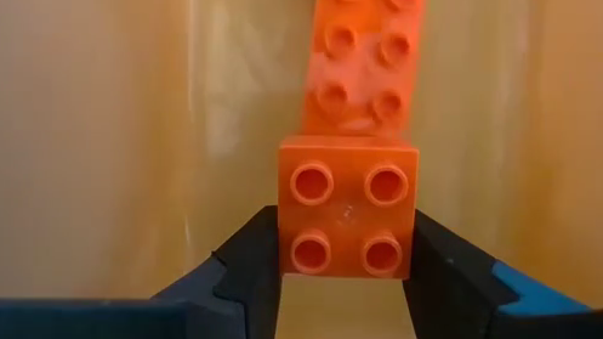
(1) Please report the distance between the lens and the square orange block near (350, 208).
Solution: about 8.8 cm
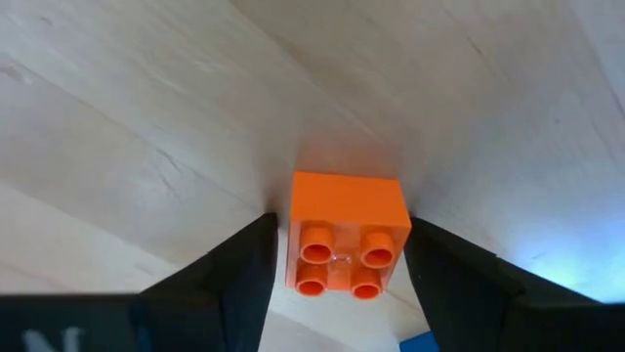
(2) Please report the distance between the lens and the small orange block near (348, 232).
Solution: about 8.6 cm
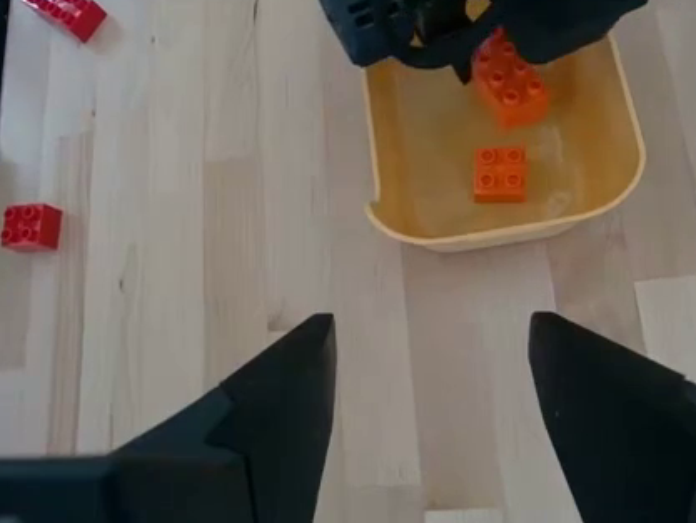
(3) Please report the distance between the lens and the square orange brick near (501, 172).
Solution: about 33.5 cm
